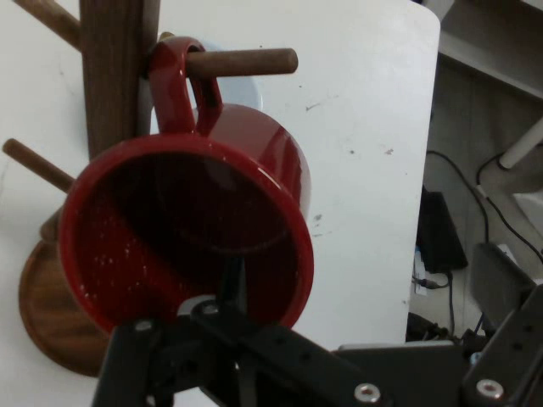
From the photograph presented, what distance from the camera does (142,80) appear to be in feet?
0.689

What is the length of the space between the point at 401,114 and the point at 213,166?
1.349 ft

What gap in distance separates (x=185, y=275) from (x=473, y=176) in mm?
1239

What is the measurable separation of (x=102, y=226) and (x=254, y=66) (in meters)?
0.098

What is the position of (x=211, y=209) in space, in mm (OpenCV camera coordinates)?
(-33, 4, 281)

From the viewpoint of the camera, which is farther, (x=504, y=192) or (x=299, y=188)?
(x=504, y=192)

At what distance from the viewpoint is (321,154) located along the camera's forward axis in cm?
55.8

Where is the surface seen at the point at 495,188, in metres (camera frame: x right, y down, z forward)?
(0.592, -0.037, 1.368)

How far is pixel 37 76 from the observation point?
502mm

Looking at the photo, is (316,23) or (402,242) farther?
(316,23)

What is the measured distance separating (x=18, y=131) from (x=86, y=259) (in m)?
0.309

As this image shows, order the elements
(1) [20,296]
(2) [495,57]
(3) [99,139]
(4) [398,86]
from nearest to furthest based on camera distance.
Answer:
(3) [99,139] < (1) [20,296] < (4) [398,86] < (2) [495,57]

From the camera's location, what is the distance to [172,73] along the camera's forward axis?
0.195 metres

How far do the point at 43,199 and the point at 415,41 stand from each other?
51.2 cm

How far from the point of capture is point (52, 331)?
37.9 centimetres

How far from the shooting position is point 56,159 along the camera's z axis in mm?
465

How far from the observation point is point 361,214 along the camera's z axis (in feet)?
1.747

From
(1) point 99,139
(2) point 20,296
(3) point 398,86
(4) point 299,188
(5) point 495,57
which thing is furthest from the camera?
(5) point 495,57

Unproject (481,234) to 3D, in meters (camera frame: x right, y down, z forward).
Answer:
(0.518, 0.079, 1.279)

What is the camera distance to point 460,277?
119.9 cm

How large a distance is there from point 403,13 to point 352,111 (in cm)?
21.7

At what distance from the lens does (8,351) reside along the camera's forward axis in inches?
14.94

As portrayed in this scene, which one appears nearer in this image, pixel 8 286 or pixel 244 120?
pixel 244 120
